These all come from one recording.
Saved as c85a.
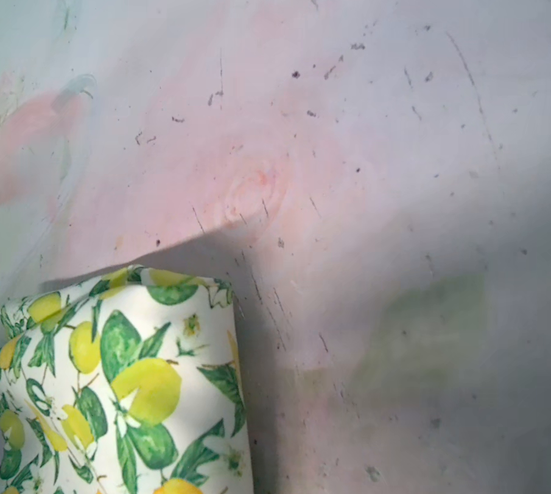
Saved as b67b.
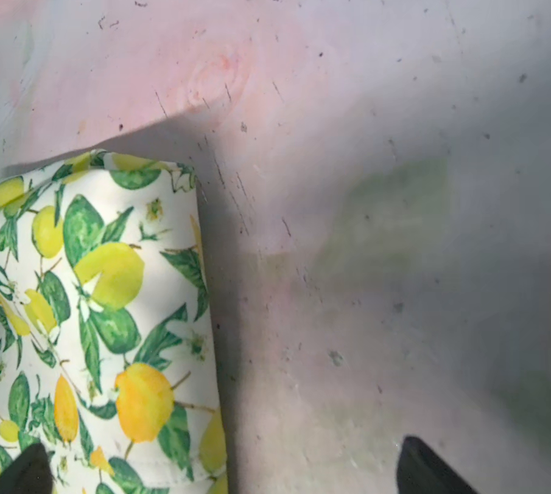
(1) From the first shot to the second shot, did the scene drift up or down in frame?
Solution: Up
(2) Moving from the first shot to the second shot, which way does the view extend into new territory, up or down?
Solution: Down
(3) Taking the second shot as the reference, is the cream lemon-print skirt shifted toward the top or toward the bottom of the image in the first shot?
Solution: Toward the bottom
